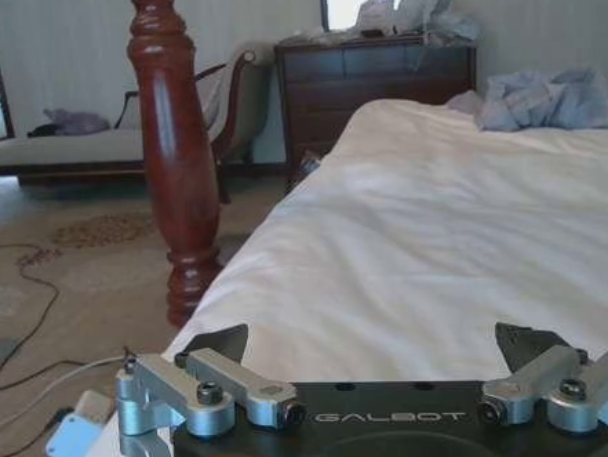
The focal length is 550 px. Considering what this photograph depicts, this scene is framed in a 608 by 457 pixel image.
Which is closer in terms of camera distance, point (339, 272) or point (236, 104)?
point (339, 272)

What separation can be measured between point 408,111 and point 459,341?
1304 millimetres

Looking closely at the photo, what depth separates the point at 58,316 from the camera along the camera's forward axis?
6.277ft

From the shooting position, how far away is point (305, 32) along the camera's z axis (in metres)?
3.384

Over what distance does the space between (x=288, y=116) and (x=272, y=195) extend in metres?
0.480

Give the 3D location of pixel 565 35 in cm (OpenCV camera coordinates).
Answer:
(164.9, -121.6, 326.1)

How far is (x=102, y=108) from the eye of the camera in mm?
3928

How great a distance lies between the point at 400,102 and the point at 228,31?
7.546 feet

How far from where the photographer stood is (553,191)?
0.643 metres

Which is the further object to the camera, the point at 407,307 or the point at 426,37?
the point at 426,37

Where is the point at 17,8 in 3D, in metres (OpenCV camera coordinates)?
(-1.962, -1.507, 3.812)

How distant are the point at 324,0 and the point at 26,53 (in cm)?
213.6

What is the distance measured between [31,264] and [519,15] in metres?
3.051

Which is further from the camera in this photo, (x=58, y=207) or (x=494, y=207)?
(x=58, y=207)

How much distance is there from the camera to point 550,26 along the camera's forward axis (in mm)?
3262

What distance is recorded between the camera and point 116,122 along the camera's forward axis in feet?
12.901

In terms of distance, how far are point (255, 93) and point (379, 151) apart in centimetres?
247.2

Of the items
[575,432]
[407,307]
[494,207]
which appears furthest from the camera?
[494,207]

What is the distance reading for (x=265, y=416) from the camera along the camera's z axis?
135mm

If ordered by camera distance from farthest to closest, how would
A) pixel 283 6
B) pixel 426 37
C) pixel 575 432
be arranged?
pixel 283 6 > pixel 426 37 > pixel 575 432

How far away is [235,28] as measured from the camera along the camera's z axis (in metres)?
3.599

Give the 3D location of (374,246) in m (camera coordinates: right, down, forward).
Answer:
(0.065, 0.016, 0.494)

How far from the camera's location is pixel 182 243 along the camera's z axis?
78.6 centimetres
